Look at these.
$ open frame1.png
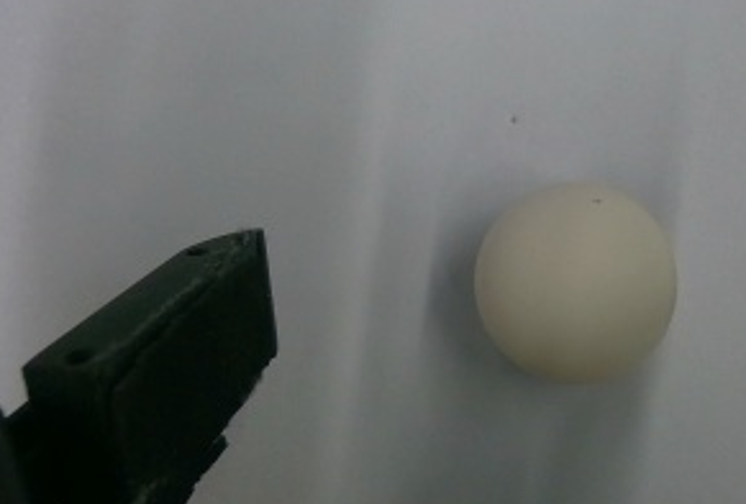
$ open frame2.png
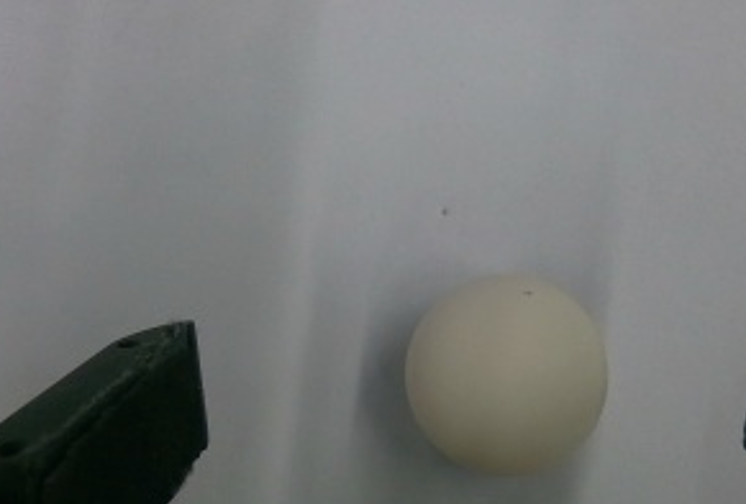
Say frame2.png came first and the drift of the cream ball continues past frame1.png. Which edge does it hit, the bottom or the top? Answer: the top
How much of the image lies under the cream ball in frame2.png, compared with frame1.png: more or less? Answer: less
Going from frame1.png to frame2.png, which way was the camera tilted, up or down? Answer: up
